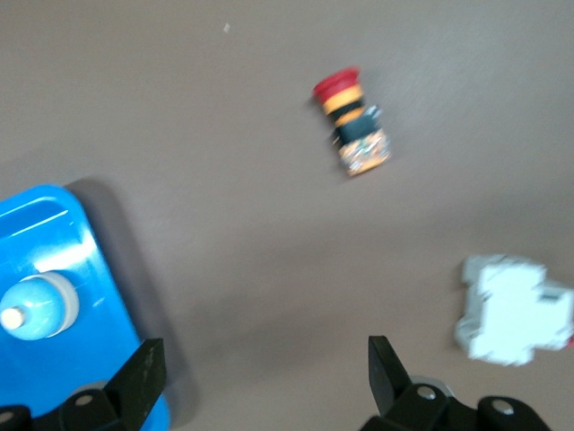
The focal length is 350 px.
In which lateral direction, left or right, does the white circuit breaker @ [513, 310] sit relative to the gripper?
right
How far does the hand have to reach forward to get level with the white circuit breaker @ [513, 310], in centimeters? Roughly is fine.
Approximately 9 centimeters.
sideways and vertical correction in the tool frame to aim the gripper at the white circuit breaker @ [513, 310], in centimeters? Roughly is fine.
Right 18 centimeters, then down 2 centimeters.
